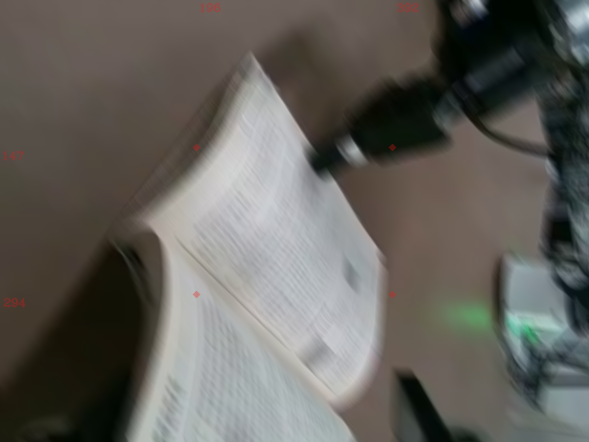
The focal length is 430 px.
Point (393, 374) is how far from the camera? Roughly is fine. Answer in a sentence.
The z-distance from the camera to point (393, 374) is 464mm.

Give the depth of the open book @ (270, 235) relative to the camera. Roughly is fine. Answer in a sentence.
The open book @ (270, 235) is at a depth of 278mm.

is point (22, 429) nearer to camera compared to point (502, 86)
yes

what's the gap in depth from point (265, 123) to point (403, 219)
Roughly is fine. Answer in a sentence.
Relative to point (265, 123), point (403, 219) is further back by 211mm.

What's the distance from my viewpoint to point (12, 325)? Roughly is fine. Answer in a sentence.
The camera sees point (12, 325) at a depth of 188mm.

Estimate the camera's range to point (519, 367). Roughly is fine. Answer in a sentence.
Point (519, 367) lies at roughly 874mm from the camera.

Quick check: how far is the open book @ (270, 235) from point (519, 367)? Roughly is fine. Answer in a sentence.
In the real scene, the open book @ (270, 235) and point (519, 367) are separated by 823mm, point to point.

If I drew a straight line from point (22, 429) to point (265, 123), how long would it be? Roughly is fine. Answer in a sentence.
Between point (22, 429) and point (265, 123), the distance is 219mm.

